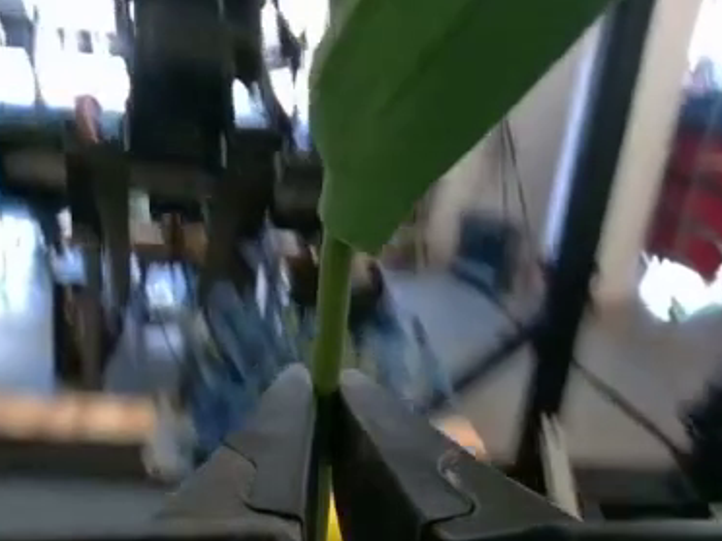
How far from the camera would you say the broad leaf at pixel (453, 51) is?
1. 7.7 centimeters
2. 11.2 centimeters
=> 1.
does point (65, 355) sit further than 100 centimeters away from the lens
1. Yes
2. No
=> 1.
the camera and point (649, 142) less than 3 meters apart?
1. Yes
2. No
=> 2.
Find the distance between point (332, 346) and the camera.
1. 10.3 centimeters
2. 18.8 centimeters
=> 1.
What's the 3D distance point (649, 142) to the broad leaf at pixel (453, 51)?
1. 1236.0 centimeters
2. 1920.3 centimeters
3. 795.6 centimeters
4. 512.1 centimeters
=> 4.
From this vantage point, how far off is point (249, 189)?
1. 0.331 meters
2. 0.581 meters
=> 1.
